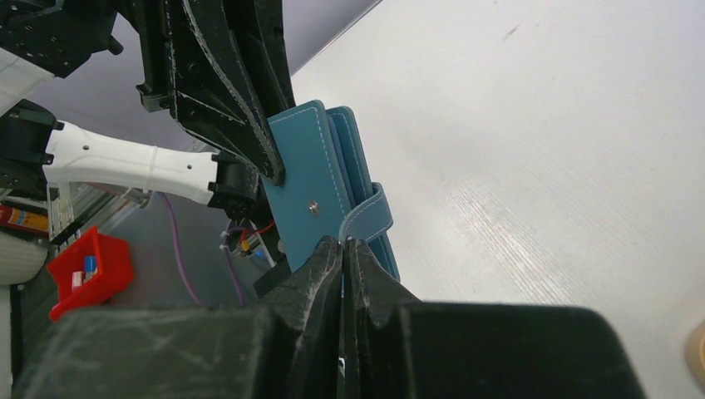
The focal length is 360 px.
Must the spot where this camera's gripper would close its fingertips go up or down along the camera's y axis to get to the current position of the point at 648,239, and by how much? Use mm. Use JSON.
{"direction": "down", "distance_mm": 30}

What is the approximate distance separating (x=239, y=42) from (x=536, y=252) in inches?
16.48

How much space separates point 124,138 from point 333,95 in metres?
0.441

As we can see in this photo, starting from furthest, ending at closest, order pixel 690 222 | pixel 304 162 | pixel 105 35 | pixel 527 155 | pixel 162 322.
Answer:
pixel 527 155 → pixel 690 222 → pixel 105 35 → pixel 304 162 → pixel 162 322

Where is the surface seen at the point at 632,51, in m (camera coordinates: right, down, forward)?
(0.386, -0.199, 0.483)

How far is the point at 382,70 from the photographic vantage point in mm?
657

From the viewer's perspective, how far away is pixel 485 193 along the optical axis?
50.1cm

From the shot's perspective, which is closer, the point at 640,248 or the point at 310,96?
the point at 640,248

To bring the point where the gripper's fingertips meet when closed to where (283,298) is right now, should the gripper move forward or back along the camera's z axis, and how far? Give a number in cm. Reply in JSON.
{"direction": "back", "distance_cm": 6.9}

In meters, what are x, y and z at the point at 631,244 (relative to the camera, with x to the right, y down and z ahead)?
(0.326, 0.054, 0.410)

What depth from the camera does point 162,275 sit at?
2.330 feet

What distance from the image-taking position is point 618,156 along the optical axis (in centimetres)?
44.7

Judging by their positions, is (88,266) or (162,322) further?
(88,266)

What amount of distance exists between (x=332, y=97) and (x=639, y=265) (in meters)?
0.534

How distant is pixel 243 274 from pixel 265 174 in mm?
475

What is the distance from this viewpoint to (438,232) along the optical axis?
510mm

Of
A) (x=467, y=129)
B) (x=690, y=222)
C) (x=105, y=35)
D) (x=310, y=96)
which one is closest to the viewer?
(x=105, y=35)

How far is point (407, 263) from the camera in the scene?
51.3 centimetres

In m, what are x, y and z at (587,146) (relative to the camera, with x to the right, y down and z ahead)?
(0.312, -0.067, 0.466)

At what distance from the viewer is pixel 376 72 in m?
0.662

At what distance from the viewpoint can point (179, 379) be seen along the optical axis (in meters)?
0.029

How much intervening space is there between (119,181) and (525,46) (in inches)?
24.50

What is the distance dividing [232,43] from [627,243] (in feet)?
1.527

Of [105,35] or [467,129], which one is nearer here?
[105,35]

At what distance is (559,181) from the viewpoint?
1.526 feet

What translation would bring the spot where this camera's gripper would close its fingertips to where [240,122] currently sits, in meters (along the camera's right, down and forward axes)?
(-0.059, -0.061, 0.053)

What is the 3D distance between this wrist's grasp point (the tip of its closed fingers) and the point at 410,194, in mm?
411
